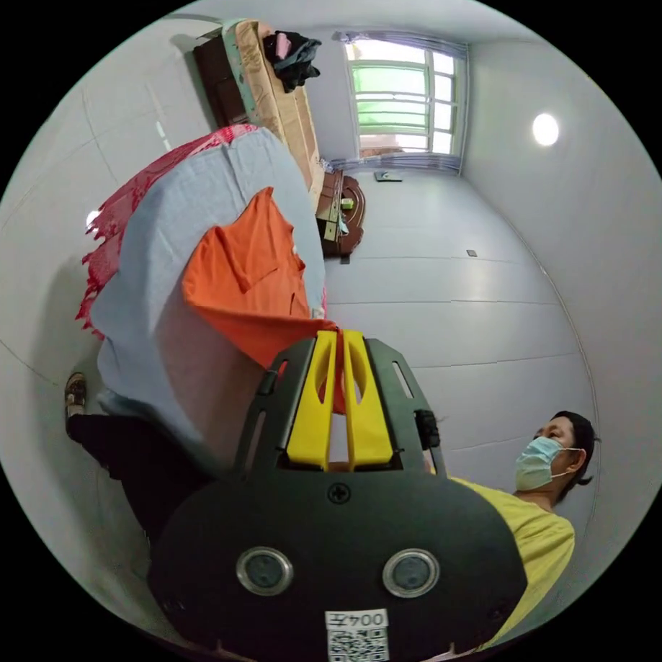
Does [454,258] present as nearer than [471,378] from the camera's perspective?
No

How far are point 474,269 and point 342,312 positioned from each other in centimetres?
145.5

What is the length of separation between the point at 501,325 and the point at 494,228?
1.701 m

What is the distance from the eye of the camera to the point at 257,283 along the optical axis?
53.5cm

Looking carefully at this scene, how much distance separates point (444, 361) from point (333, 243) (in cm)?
149.4

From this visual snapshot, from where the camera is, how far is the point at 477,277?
166.2cm

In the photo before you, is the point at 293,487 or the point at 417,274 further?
the point at 417,274

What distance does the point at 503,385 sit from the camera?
3.783 ft

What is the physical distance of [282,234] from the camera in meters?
0.696

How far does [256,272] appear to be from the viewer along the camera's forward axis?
1.739ft

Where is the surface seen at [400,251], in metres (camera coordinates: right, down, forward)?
(0.729, -0.839, 1.980)

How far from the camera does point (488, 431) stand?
1.040 meters

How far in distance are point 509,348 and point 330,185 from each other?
3.088 meters

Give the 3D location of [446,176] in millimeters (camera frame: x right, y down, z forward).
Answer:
(2295, -3155, 3024)

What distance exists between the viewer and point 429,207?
94.44 inches

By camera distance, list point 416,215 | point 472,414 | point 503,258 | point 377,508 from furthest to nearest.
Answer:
point 416,215 > point 503,258 > point 472,414 > point 377,508

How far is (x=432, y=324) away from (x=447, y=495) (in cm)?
166.7

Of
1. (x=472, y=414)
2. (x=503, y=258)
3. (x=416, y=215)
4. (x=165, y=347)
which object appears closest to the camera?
(x=165, y=347)

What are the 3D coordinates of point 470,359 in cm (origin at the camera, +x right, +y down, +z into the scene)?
(105.4, 21.2, 130.8)

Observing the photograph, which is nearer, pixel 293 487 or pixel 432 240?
pixel 293 487

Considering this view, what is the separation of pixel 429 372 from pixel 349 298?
0.907m

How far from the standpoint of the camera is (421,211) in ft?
7.768

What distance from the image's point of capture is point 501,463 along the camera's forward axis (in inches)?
35.39
